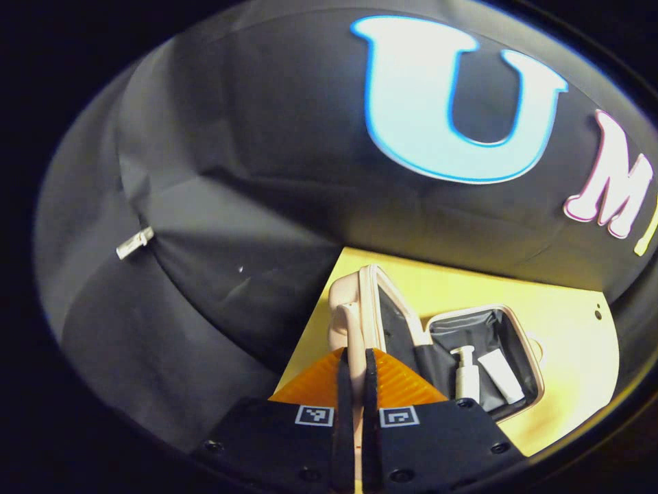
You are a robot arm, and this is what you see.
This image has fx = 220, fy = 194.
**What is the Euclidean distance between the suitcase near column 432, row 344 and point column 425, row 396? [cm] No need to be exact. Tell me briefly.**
The distance is about 36 centimetres.

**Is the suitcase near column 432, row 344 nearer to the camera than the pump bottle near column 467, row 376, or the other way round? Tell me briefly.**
The pump bottle, by the look of it.

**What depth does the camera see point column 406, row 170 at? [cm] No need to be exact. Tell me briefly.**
About 31 centimetres.

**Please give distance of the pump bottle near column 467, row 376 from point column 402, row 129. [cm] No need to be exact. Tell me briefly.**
Around 48 centimetres.

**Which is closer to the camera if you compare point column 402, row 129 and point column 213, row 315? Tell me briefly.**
Point column 402, row 129 is closer.

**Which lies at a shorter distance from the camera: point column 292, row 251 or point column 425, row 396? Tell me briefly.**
Point column 425, row 396, I think.

